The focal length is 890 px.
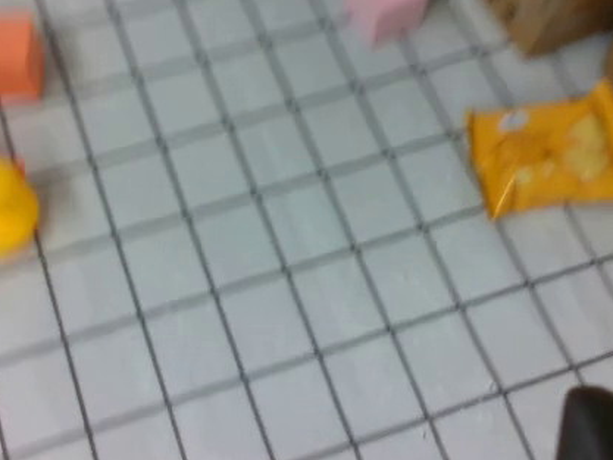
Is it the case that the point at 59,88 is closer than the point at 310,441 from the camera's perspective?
No

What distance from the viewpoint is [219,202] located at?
488 mm

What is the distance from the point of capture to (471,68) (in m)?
0.54

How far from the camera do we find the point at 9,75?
482 mm

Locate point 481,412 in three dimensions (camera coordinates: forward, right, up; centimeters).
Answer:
(45.6, 8.8, -9.2)

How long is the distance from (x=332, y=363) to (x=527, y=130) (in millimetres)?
168

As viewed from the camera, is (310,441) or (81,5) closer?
(310,441)

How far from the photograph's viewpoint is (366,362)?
46.1 centimetres

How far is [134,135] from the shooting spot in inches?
19.66

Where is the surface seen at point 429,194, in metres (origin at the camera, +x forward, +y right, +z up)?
(0.501, 0.069, 0.020)

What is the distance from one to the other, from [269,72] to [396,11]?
0.08m

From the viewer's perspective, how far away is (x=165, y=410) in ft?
1.46

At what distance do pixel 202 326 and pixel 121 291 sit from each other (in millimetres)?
47

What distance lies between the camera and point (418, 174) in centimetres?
50.5

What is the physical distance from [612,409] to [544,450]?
0.36m

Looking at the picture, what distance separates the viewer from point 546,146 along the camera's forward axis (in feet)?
1.61

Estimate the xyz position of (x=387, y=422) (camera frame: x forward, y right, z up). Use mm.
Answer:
(450, 40, -96)

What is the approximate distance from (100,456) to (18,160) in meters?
0.17

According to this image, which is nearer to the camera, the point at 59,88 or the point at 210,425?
the point at 210,425

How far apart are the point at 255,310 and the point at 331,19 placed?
0.626ft

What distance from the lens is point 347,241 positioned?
0.49 metres
